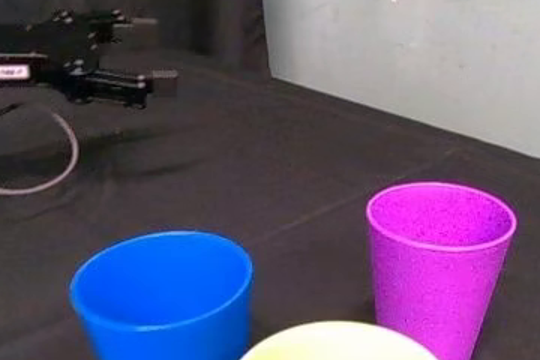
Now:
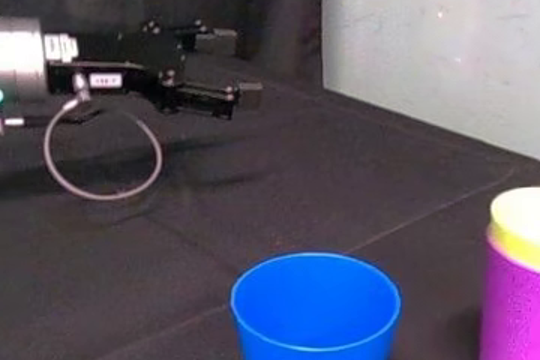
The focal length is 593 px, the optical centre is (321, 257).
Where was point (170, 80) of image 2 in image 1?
[77, 69]
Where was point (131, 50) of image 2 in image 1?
[39, 40]
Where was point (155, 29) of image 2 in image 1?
[67, 18]
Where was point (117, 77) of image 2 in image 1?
[23, 68]
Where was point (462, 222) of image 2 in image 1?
hidden
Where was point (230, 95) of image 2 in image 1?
[141, 83]
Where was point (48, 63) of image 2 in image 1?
out of view
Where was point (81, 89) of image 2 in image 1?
out of view
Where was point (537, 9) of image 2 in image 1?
out of view
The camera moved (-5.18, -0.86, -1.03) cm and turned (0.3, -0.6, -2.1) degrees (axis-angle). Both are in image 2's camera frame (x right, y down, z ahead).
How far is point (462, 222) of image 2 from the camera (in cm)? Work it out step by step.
Match in image 1: hidden, so can't triangulate
Depth ≈ 45.6 cm
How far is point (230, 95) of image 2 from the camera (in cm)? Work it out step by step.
Match in image 1: (141, 83)
Lens distortion: small
Corrected for the turn = (141, 83) rotated by (-0.3, 0.6, 2.1) degrees = (154, 81)
Parallax in x = 154 - 230 = -76 px
Pixels from centre = 154 - 321 = -167 px
Depth = (focal length * move right - pixels from centre * move ahead) / parallax = (593 * (-5.18) - (-167) * (-1.03)) / (-76) = (-3071.74 - 172.01) / (-76) = -3243.75 / (-76) = 42.7 cm
